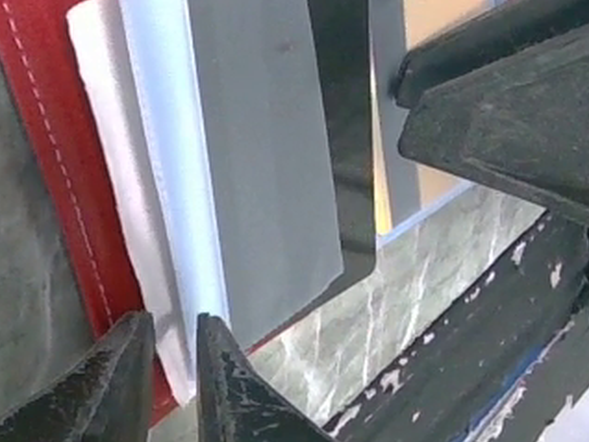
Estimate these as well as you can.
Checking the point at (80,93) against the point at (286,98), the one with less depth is the point at (80,93).
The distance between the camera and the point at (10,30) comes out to 12 cm.
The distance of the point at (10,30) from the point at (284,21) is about 6 cm.
